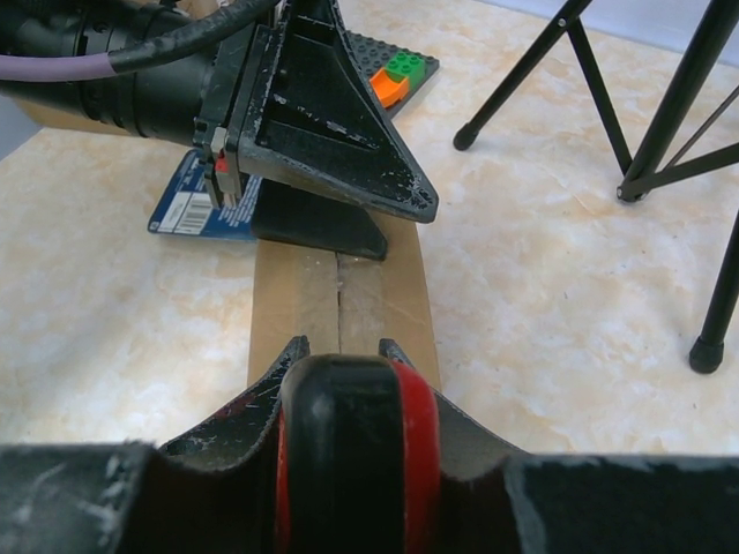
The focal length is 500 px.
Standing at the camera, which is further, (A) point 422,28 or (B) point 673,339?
(A) point 422,28

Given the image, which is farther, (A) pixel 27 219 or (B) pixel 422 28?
(B) pixel 422 28

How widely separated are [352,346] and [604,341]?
0.218 m

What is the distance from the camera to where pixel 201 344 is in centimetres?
39.8

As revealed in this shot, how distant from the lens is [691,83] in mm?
329

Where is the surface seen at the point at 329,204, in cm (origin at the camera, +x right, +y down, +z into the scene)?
(-2.3, -4.1, 28.7)

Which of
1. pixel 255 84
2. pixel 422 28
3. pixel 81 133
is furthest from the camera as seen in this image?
pixel 422 28

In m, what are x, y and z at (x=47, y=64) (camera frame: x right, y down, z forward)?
(-0.102, -0.067, 0.155)

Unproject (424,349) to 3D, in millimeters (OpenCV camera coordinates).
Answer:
(28, 37, 254)

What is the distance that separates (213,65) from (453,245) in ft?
0.877

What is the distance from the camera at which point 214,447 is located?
0.073m

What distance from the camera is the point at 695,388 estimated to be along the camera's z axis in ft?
1.137

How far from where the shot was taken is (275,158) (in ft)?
0.590

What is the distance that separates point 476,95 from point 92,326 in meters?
0.433

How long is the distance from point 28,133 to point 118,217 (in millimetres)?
195

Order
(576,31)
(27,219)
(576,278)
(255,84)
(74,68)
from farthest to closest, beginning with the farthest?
(27,219), (576,278), (576,31), (255,84), (74,68)

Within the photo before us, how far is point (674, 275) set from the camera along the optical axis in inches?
15.53

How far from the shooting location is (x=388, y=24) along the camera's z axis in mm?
611

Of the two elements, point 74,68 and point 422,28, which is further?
point 422,28

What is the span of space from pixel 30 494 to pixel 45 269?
1.657 ft

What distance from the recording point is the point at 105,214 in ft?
1.585

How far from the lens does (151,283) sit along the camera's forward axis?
43.5cm

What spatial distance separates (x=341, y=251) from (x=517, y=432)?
0.178 meters
